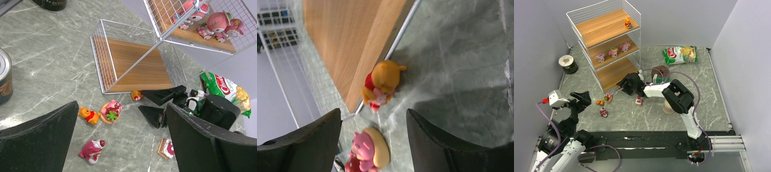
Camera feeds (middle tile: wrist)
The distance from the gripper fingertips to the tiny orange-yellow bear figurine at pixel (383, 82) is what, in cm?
3.0 cm

